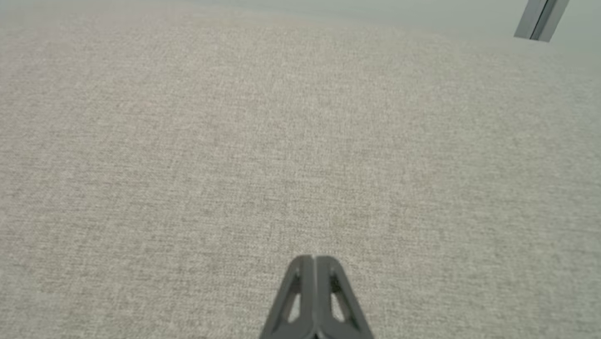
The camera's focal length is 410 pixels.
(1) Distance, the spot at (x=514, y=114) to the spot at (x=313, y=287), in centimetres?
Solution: 21.7
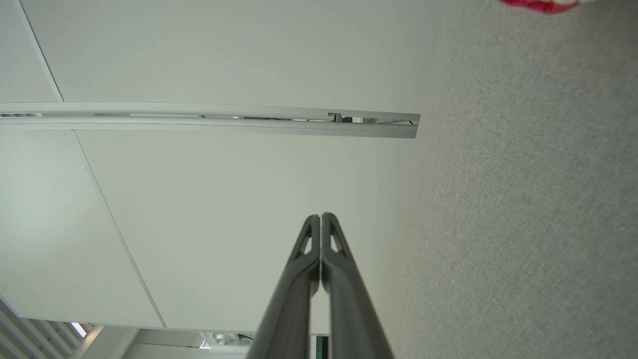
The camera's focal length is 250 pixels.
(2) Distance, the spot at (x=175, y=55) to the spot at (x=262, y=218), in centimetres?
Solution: 51.1
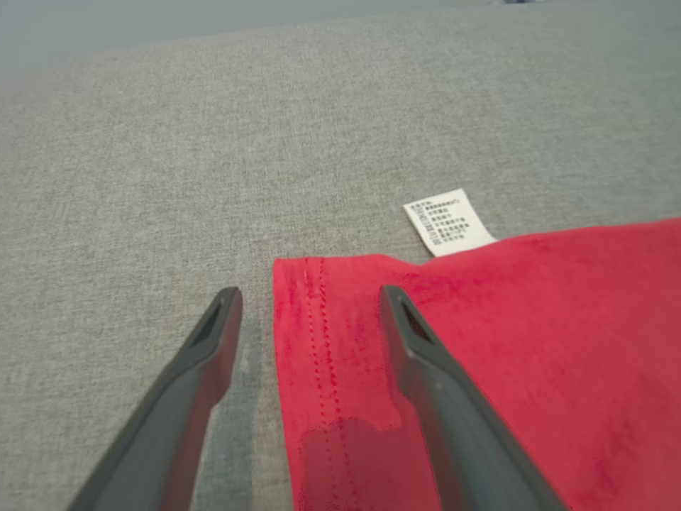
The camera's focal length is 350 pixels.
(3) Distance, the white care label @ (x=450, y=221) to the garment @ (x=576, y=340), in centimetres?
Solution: 6.1
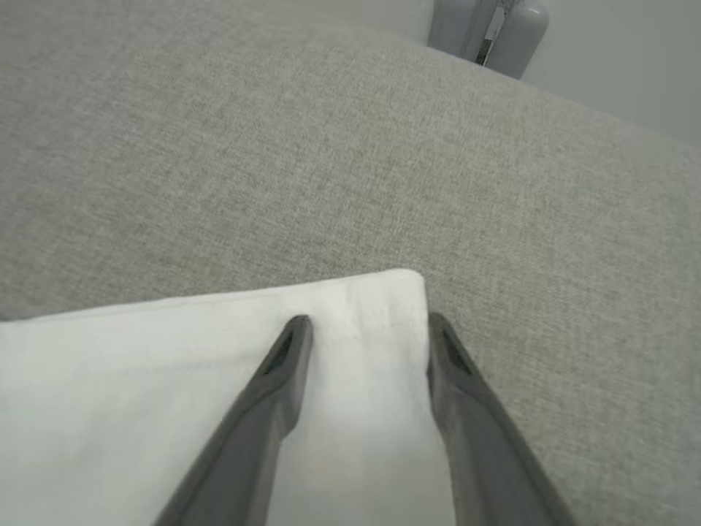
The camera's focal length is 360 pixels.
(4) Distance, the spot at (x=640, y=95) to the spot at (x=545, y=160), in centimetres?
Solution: 35.9
